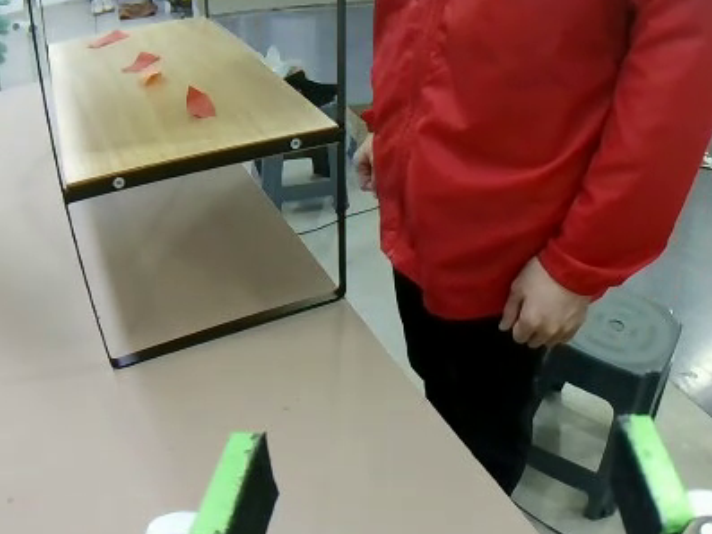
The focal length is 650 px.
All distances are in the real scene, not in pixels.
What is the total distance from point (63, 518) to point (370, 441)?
0.22 m

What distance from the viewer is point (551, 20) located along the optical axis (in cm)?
47.9

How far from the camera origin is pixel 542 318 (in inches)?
22.58

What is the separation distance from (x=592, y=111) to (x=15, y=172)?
2.296 ft

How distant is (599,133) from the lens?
531 mm

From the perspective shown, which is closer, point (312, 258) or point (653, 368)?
point (312, 258)

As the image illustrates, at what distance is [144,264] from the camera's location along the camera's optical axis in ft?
1.99

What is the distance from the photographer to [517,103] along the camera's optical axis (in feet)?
1.74

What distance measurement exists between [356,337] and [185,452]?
172mm

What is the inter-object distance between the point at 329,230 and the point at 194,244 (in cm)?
163.1

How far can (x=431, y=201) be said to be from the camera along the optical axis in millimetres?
623

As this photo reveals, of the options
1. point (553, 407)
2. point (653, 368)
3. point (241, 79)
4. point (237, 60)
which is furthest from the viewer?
point (553, 407)

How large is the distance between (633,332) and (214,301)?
950 millimetres

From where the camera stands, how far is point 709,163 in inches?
115.17

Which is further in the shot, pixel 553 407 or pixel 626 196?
pixel 553 407

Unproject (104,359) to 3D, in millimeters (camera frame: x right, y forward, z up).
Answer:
(-206, 498, -75)

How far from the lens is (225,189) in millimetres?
735

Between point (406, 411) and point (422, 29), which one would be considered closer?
point (406, 411)

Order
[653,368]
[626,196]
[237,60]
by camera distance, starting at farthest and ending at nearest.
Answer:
[653,368] > [237,60] > [626,196]

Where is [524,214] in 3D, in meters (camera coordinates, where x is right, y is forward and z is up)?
(0.155, 0.581, 0.049)

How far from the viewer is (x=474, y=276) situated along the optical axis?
0.64 m

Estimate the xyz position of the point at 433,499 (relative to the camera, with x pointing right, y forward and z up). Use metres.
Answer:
(0.048, 0.401, -0.152)

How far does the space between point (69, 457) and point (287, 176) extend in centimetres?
202.7
